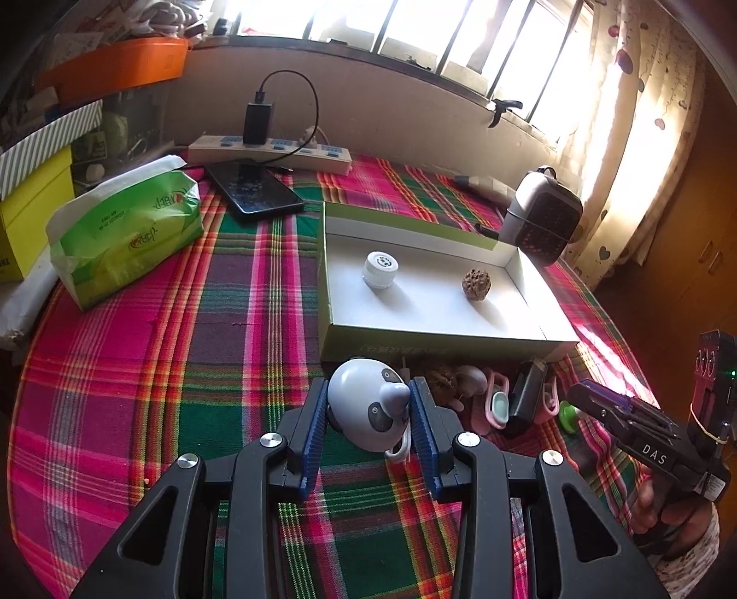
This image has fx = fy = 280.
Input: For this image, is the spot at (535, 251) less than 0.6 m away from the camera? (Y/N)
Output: Y
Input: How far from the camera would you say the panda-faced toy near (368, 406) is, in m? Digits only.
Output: 0.105
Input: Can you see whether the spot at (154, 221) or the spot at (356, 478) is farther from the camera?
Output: spot at (154, 221)
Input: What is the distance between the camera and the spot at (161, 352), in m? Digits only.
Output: 0.141
